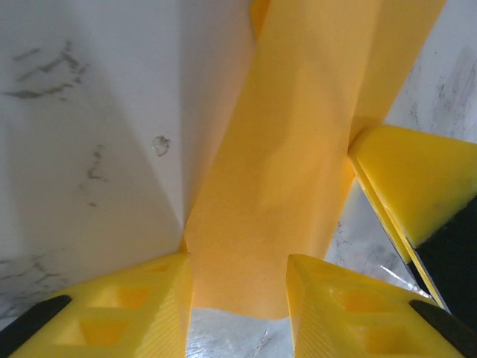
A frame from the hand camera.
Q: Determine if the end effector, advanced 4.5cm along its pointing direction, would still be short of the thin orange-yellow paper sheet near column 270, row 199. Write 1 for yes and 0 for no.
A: 0
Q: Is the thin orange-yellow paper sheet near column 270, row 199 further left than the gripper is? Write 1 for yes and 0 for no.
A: 0
